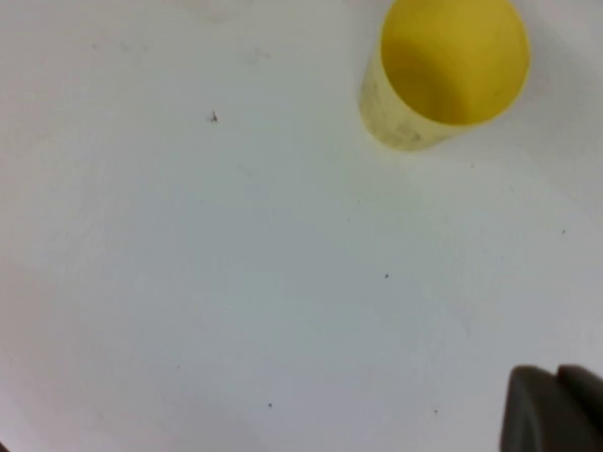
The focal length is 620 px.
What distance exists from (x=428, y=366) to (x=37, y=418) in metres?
0.223

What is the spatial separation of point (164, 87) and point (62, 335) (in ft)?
0.508

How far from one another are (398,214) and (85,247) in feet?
0.611

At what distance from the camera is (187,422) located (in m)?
0.347

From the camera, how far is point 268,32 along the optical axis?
388 mm

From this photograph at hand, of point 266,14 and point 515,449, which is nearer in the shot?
point 515,449

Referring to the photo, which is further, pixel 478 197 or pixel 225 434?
pixel 478 197

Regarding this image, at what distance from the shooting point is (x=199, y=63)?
0.379 meters

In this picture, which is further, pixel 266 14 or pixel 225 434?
pixel 266 14

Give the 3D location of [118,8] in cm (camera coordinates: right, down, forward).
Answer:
(-10.9, -12.9, 37.7)

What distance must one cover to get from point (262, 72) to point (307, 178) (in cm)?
7.0

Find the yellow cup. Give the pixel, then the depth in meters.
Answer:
(446, 65), 0.370 meters

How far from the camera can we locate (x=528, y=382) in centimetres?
10.6

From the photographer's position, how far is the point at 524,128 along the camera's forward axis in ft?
1.324

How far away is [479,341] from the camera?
0.379m

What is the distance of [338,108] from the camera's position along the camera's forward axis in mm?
388

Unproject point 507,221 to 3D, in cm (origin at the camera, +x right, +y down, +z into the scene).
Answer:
(13.0, -0.3, 39.2)

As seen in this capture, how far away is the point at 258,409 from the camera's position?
0.354m
